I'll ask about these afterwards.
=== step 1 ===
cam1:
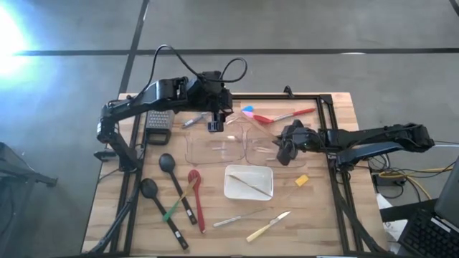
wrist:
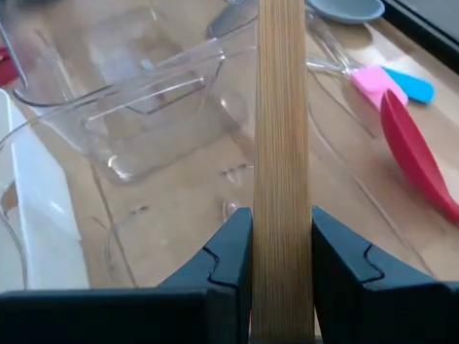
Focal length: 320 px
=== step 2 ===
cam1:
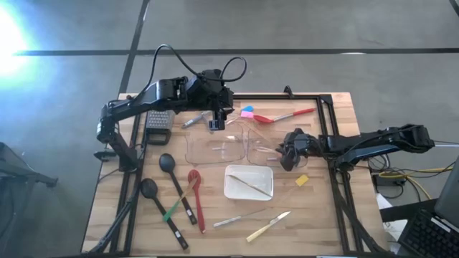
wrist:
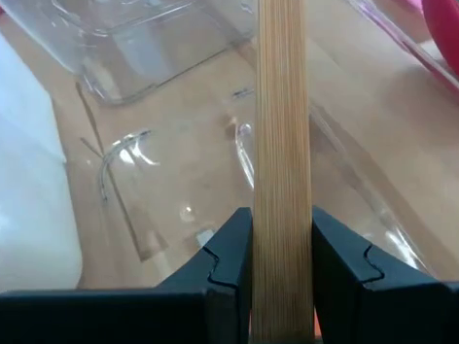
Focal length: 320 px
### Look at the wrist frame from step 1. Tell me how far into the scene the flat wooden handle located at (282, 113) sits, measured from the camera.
about 10 centimeters

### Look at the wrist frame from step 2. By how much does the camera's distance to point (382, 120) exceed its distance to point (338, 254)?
about 12 centimeters

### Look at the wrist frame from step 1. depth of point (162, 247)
about 24 centimeters

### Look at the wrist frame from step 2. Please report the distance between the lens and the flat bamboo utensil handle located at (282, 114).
about 10 centimeters

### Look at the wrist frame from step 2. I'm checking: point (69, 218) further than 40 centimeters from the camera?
no

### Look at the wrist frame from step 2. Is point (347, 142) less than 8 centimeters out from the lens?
no

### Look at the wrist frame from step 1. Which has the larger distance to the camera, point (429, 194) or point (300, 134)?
point (429, 194)

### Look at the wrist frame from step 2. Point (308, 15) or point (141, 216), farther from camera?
point (308, 15)

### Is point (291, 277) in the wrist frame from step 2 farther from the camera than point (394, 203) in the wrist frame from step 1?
no

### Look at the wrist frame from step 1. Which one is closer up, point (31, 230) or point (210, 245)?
point (210, 245)

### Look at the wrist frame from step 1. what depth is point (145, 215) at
about 26 centimeters

